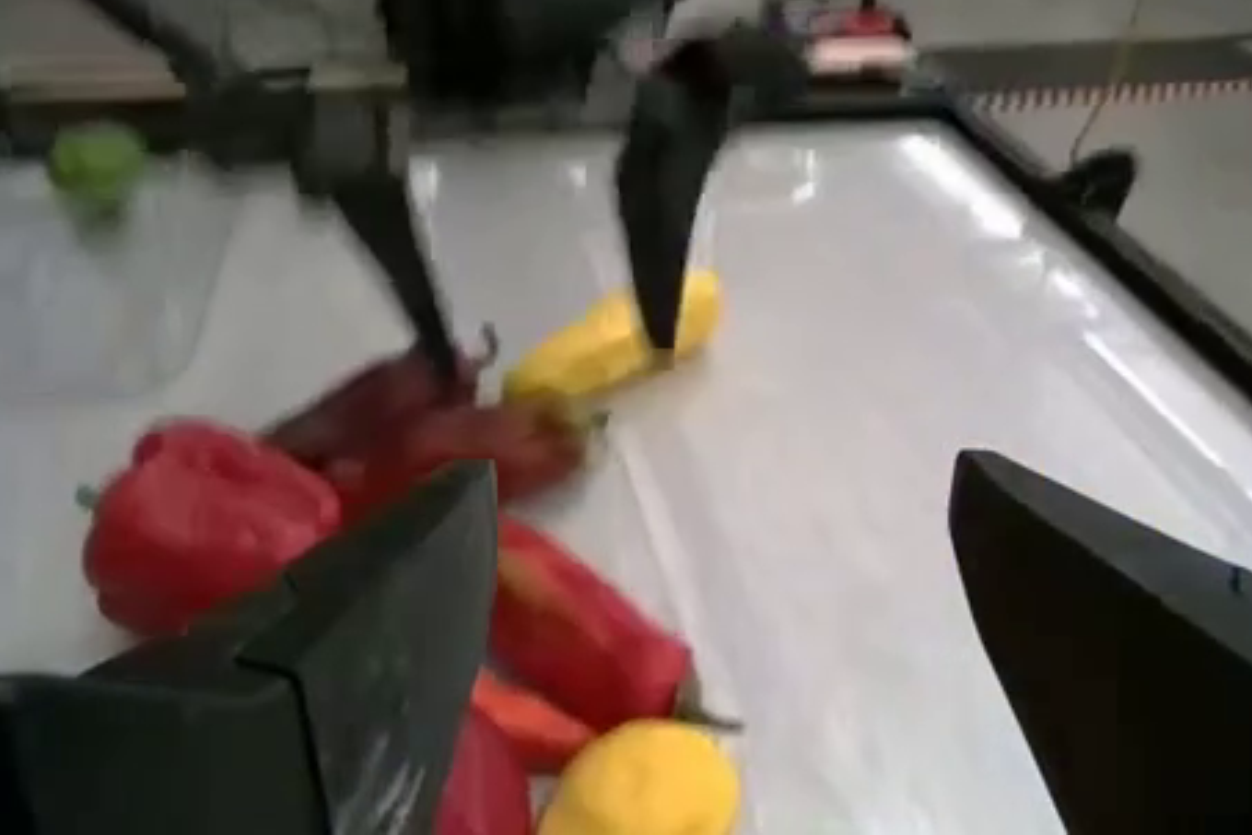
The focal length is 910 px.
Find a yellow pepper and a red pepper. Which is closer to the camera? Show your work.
Yellow pepper: pixel (650, 783), depth ≈ 24.9 cm
Red pepper: pixel (216, 512), depth ≈ 30.4 cm
Compare the depths: 24.9 < 30.4
Answer: yellow pepper
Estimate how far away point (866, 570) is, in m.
0.37
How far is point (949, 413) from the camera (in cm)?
45.2
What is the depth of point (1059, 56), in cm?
364.0
